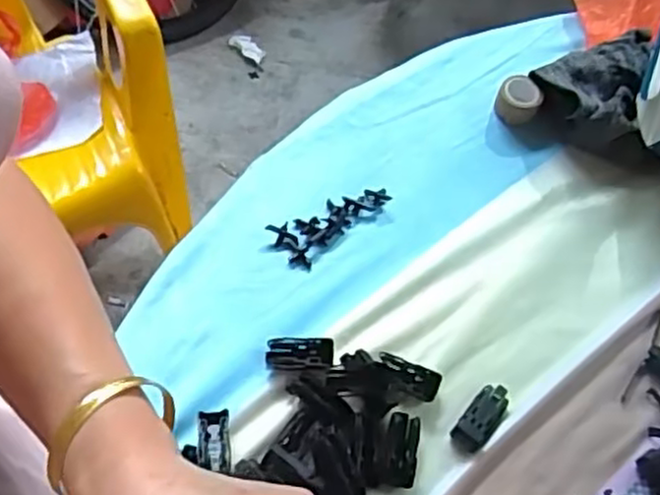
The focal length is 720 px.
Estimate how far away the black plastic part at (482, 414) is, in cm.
49.3
